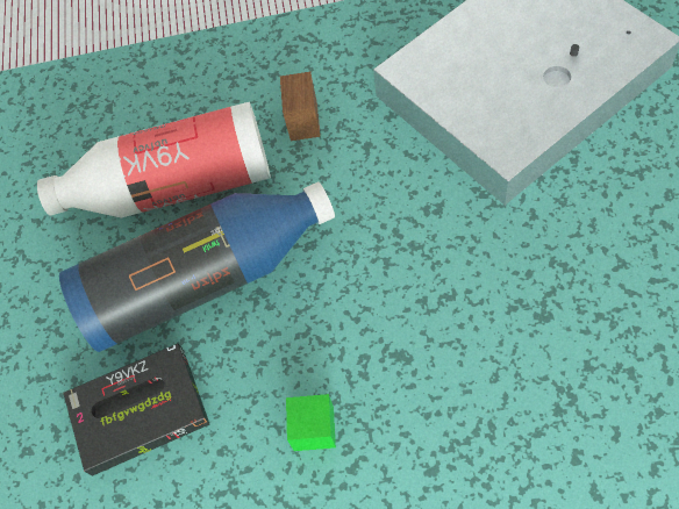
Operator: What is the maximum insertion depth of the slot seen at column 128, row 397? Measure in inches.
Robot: 0.3
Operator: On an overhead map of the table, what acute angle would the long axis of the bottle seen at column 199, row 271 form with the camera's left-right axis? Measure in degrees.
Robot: 25
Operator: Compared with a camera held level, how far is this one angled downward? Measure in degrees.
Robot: 61
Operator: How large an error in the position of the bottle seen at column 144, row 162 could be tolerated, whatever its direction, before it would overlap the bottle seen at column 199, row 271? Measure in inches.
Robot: 0.8
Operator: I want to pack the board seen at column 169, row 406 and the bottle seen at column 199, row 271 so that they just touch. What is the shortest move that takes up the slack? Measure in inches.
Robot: 0.7
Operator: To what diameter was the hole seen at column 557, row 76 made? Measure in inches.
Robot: 0.9
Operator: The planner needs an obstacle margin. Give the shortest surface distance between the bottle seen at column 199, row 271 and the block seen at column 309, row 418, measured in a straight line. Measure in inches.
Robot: 3.8
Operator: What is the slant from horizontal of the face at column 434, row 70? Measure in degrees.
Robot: 0
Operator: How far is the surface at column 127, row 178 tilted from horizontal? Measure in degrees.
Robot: 41
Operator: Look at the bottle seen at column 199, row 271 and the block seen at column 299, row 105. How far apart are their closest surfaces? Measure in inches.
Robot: 2.8
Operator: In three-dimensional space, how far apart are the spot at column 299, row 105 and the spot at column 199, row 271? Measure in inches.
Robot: 6.7
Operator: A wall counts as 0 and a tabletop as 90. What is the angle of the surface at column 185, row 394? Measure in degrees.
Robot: 90
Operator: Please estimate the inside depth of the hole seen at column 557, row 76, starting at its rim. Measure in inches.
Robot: 0.2
